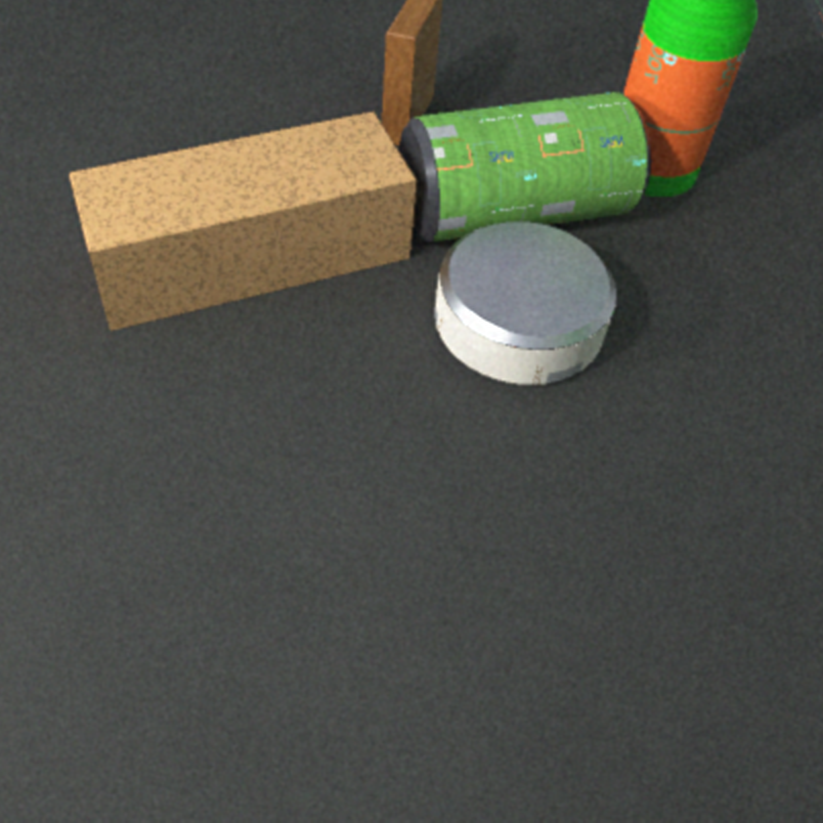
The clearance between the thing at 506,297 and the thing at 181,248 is 2.8 centimeters.
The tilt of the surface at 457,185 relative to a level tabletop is 57 deg.
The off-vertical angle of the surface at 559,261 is 90 deg.
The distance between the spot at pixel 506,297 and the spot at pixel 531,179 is 7.3 centimeters.
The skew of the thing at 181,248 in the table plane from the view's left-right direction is 22 deg.
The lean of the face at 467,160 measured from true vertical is 53 deg.
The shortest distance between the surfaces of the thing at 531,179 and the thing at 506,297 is 0.6 centimeters.
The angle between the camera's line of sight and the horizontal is 54 deg.
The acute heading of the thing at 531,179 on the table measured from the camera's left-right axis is 15 deg.
